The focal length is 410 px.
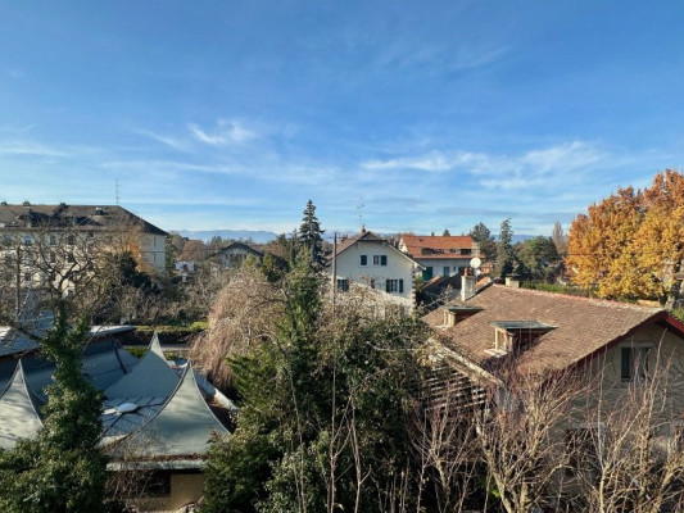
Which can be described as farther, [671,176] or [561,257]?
[561,257]

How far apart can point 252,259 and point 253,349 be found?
73.1ft

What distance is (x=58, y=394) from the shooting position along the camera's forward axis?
313 inches

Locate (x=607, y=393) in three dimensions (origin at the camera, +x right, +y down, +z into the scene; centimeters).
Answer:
(681, 354, 1111)

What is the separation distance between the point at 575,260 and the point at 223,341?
34.4 meters

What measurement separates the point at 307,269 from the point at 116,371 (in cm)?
1199

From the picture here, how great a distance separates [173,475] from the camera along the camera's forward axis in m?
10.9

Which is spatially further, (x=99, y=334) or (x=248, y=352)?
(x=99, y=334)

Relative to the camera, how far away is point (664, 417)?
36.5ft

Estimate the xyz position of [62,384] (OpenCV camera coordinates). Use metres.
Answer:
(-5.58, 2.54, 7.83)

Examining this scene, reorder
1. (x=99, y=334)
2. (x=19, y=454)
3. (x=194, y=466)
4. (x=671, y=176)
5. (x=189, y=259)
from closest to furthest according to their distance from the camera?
(x=19, y=454)
(x=194, y=466)
(x=99, y=334)
(x=671, y=176)
(x=189, y=259)

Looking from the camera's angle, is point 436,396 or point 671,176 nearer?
point 436,396

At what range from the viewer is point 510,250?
6513cm

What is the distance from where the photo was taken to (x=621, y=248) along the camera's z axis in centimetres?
3630

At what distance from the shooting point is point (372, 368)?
903 centimetres

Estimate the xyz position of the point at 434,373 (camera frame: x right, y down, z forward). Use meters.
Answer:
(2.28, 2.95, 10.49)

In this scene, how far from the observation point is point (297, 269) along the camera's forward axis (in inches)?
407

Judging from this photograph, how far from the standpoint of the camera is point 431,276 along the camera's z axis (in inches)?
2395

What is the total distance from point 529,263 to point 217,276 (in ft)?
153

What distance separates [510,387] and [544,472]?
5.93 feet

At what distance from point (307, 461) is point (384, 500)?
1891 millimetres

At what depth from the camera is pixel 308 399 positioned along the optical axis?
872 centimetres

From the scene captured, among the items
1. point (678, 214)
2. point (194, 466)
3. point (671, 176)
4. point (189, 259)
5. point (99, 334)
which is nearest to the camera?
point (194, 466)
